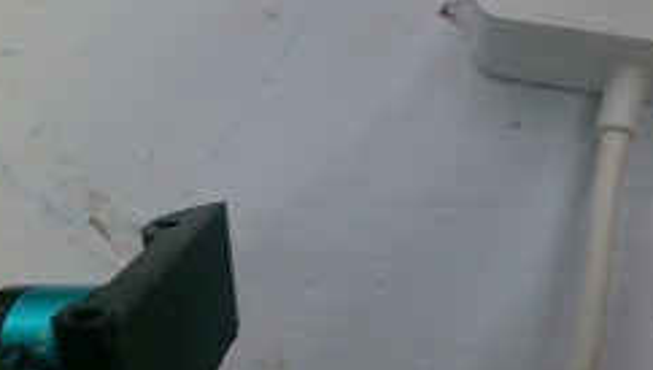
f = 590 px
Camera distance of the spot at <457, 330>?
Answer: 5.9 inches
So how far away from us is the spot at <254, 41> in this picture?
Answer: 7.8 inches
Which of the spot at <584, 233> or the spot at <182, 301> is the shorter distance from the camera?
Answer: the spot at <182, 301>
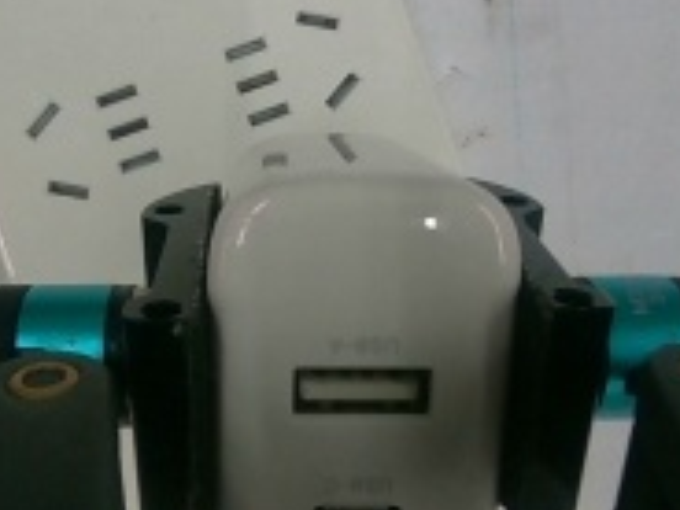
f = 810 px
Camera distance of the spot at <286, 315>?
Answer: 3.4 inches
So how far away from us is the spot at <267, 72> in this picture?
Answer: 5.9 inches
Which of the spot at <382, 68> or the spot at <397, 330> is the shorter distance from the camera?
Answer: the spot at <397, 330>
